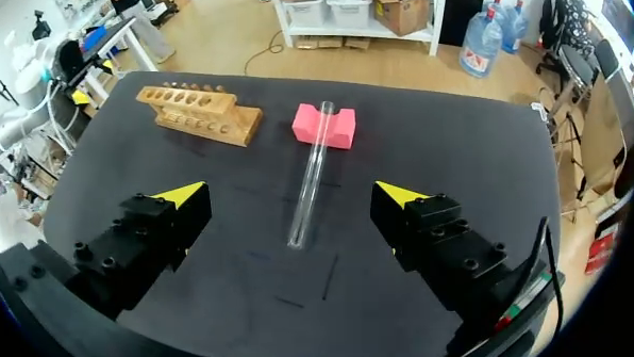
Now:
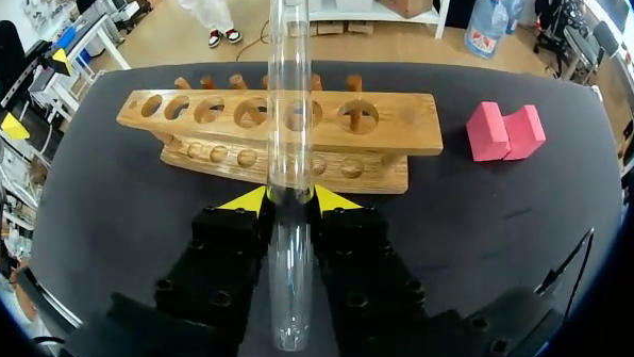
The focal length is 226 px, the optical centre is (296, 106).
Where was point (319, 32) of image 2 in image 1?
[320, 45]
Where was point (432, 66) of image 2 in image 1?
[306, 81]
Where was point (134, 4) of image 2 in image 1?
[162, 5]
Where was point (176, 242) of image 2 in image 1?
[152, 160]
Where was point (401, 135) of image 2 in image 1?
[213, 107]
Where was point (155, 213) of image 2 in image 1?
[147, 147]
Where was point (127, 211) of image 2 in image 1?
[133, 148]
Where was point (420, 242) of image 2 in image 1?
[247, 173]
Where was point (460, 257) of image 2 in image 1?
[267, 191]
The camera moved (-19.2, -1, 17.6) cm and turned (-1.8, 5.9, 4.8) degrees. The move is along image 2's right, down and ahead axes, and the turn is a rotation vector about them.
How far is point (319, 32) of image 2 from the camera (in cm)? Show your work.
Match in image 1: (320, 45)
Lens distortion: small
Corrected for the turn = (320, 45) rotated by (1.8, -5.9, -4.8) degrees = (291, 37)
Shift in x = 291 - 319 = -28 px
Pixels from centre = 291 - 296 = -5 px
Depth = (focal length * move right - pixels from centre * move ahead) / shift = (226 * (-19.2) - (-5) * 17.6) / (-28) = (-4339.2 - (-88)) / (-28) = -4251.2 / (-28) = 151.8 cm
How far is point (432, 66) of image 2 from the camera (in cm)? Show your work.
Match in image 1: (306, 81)
Lens distortion: too large to triangulate
Depth by eye ≈ 23.4 cm
